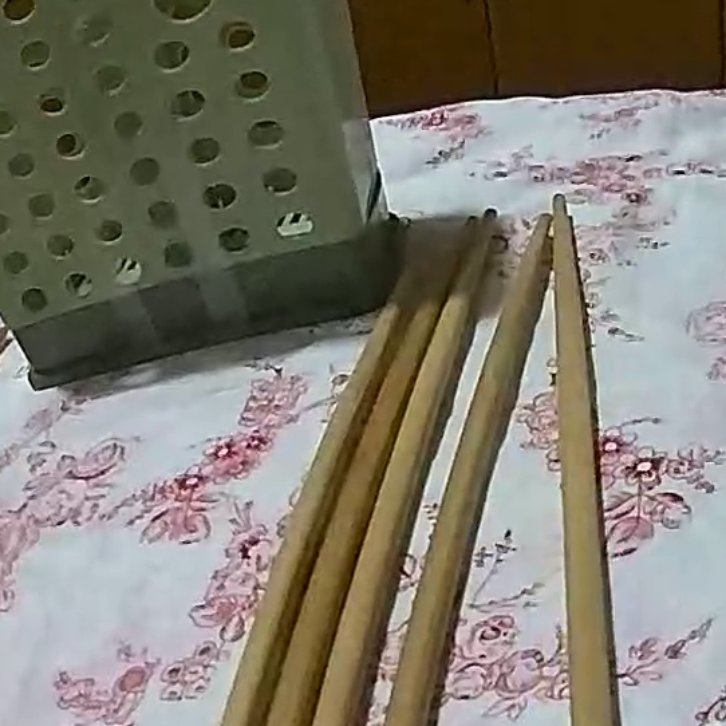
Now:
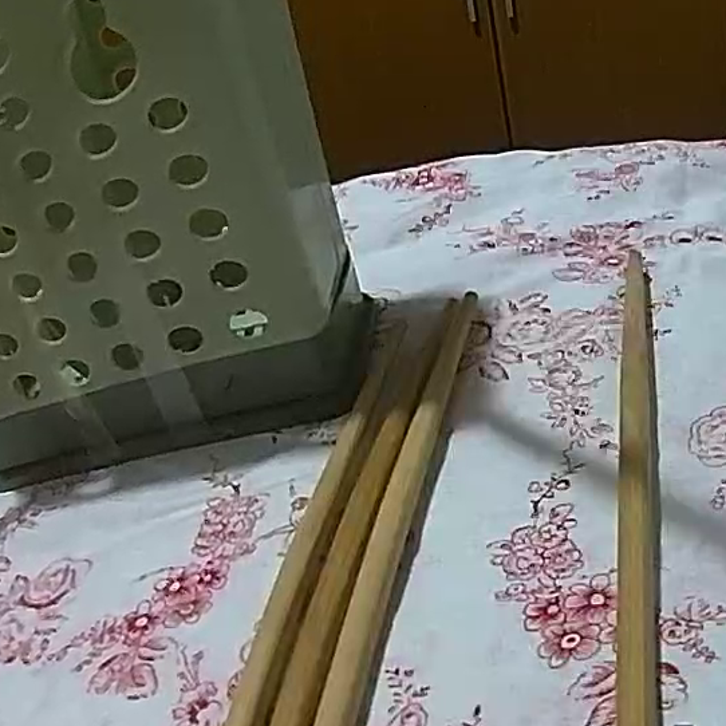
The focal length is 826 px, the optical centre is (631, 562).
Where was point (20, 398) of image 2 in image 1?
[71, 297]
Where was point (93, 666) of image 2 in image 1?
[145, 520]
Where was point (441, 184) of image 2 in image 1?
[453, 124]
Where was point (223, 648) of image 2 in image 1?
[272, 497]
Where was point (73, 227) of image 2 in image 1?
[139, 134]
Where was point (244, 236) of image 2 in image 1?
[297, 146]
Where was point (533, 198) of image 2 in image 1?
[540, 136]
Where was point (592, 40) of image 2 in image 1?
[580, 7]
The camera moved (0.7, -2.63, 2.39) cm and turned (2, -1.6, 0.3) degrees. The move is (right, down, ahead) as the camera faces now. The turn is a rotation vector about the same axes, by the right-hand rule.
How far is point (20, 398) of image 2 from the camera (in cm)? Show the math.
Same point in image 1: (71, 297)
Lens distortion: too large to triangulate
Depth by eye ≈ 18.0 cm
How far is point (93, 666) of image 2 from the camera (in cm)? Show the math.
Same point in image 1: (145, 520)
Lens distortion: too large to triangulate
Depth by eye ≈ 15.4 cm
